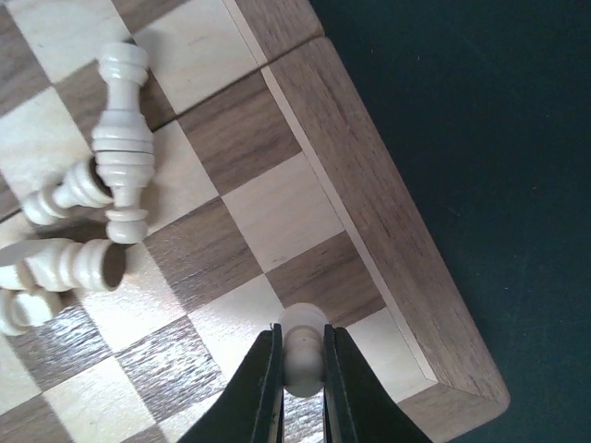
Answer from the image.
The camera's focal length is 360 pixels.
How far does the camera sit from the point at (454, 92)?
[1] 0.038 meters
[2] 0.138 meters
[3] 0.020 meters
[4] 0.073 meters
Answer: 2
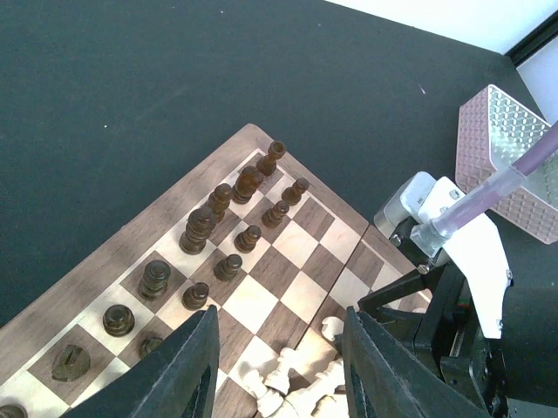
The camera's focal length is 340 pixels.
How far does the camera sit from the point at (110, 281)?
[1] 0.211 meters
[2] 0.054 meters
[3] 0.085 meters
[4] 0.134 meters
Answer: 1
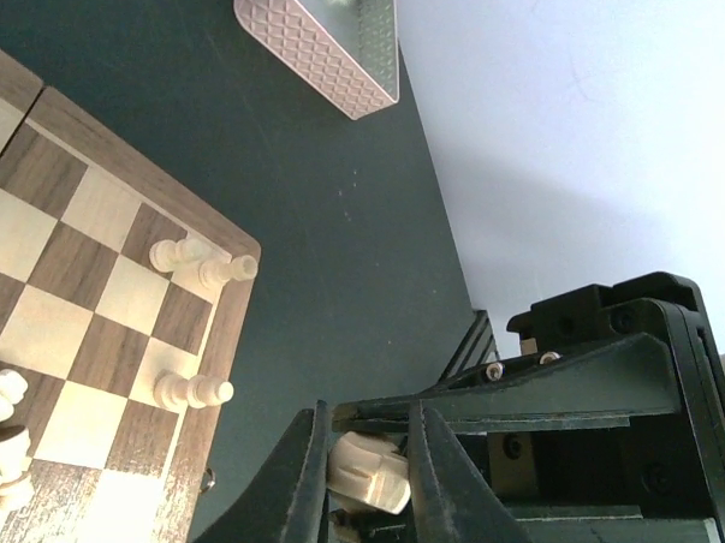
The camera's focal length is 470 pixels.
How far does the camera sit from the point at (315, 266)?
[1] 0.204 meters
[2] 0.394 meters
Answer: 2
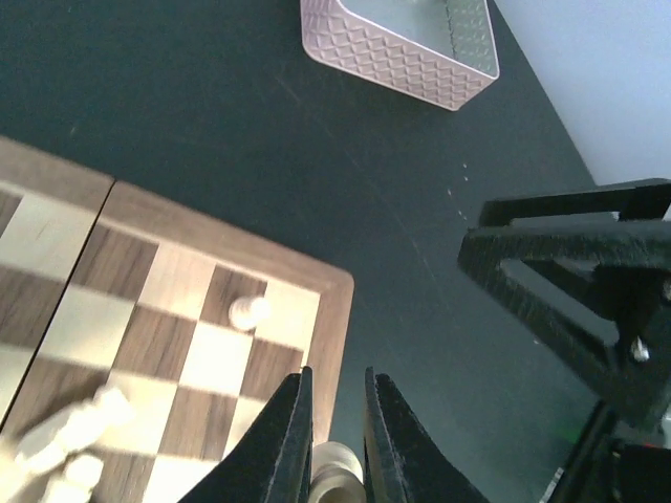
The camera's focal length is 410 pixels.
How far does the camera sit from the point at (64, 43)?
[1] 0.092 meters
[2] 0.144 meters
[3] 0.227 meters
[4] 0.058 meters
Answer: 3
